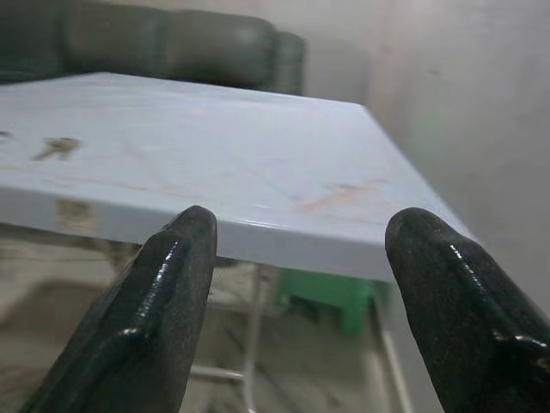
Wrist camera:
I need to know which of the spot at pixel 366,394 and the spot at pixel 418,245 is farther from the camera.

spot at pixel 366,394

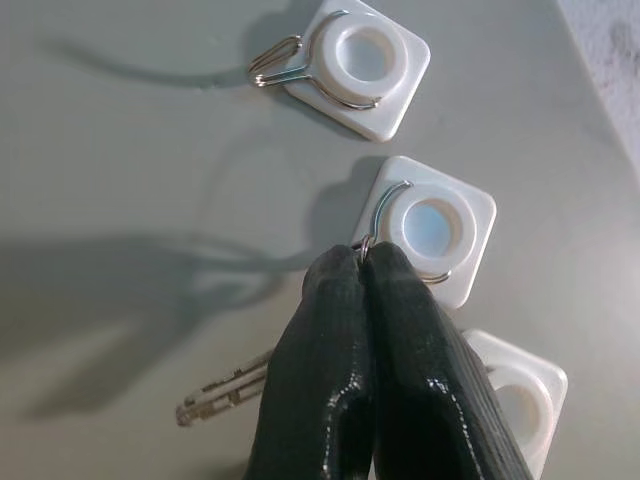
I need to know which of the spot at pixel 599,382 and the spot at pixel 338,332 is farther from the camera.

spot at pixel 599,382

